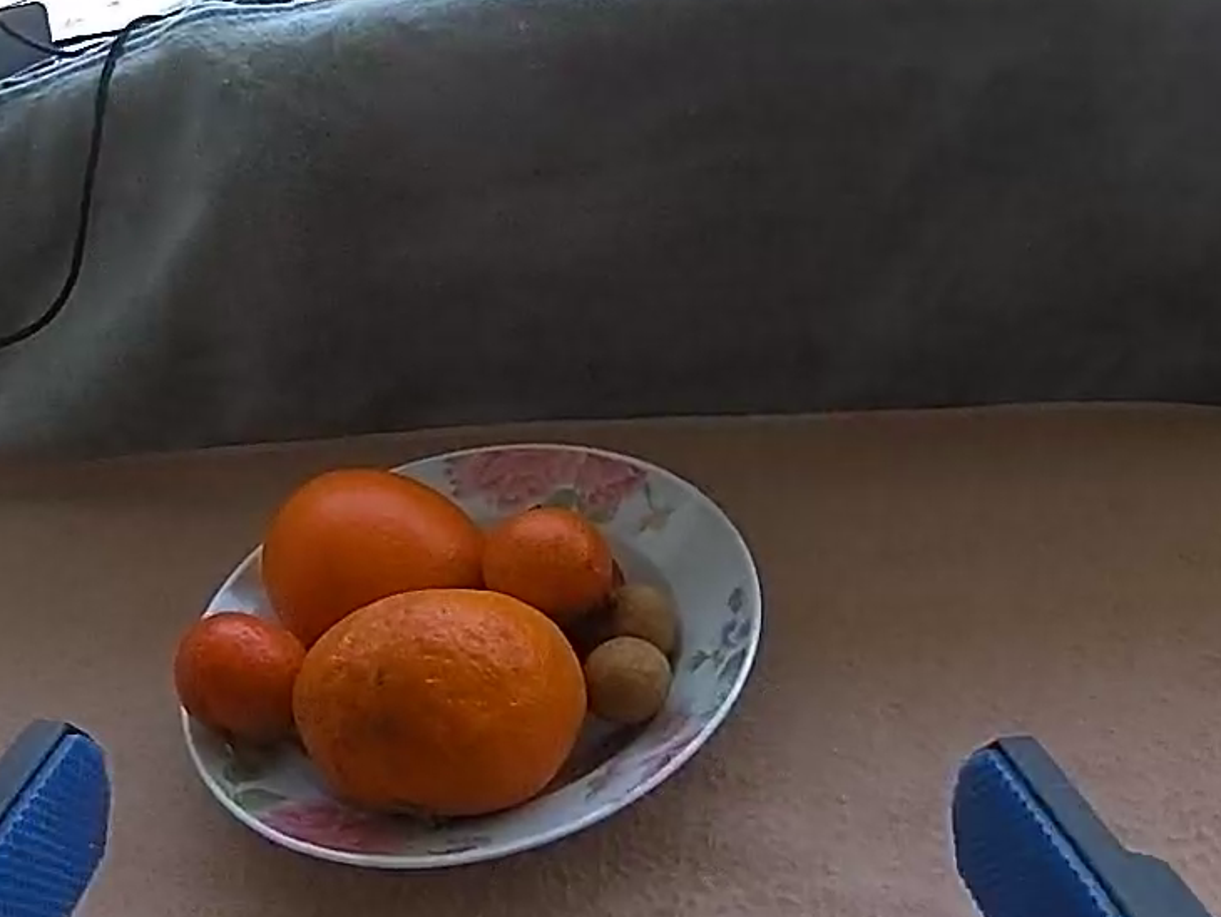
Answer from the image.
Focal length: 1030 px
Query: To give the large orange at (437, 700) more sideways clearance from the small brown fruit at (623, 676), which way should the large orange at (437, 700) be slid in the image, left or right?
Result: left
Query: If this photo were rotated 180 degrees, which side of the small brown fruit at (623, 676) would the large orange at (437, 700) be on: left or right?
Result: right
